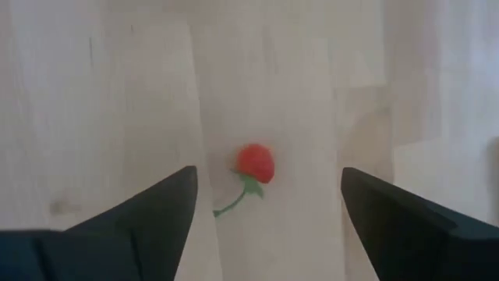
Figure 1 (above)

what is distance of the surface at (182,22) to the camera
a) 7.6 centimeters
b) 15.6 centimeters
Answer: b
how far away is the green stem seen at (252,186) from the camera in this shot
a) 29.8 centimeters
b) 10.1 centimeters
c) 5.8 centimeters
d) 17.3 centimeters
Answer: d
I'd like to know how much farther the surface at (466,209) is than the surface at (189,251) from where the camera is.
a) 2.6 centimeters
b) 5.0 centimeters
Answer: b
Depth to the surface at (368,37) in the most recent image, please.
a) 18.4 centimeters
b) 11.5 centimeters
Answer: a
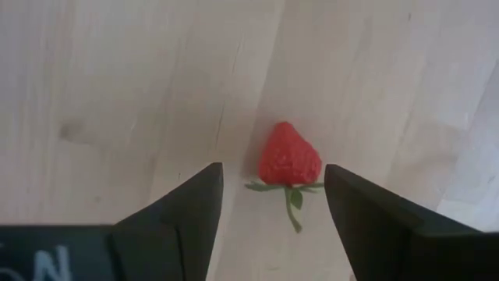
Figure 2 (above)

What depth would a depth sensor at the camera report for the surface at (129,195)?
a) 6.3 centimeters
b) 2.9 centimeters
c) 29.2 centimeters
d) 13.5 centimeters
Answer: d
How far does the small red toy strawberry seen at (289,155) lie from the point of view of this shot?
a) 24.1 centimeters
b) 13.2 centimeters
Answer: b
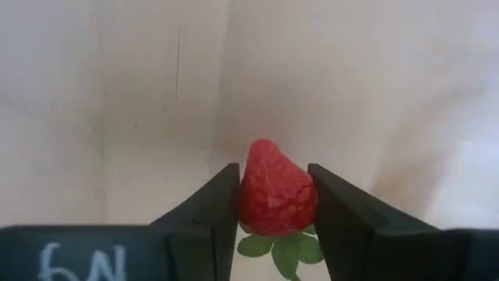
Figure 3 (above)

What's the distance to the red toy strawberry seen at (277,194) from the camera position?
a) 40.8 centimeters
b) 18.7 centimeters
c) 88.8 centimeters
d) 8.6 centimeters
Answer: d
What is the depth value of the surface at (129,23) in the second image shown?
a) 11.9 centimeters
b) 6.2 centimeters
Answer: a
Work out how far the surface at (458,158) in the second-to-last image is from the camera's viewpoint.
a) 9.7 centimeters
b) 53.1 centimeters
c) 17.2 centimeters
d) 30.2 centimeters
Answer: c
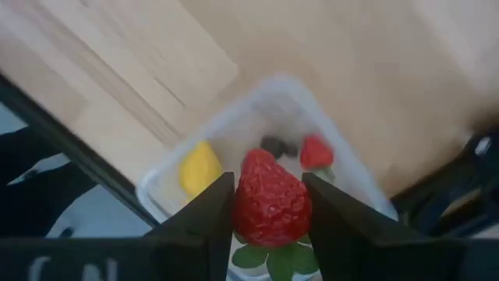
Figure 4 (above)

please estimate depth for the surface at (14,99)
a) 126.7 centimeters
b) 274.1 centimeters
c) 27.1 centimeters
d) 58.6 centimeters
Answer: c
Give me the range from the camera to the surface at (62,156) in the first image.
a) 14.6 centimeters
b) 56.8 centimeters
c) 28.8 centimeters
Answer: a
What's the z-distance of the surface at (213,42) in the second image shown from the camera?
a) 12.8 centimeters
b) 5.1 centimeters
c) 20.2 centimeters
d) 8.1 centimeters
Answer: a
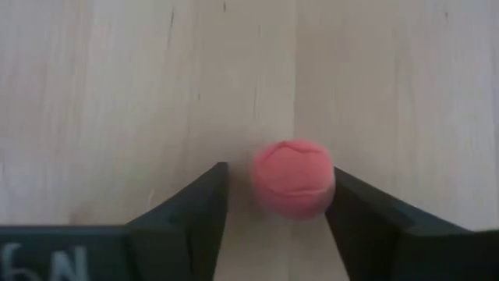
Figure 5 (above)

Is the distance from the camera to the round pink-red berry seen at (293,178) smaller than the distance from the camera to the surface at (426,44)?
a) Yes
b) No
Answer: a
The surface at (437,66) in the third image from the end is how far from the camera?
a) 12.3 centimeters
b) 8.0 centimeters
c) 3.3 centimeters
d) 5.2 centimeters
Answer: a
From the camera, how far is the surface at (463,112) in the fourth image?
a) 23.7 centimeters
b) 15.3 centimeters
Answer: a
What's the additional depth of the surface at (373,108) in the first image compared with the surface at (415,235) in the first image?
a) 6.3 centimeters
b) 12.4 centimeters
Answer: b
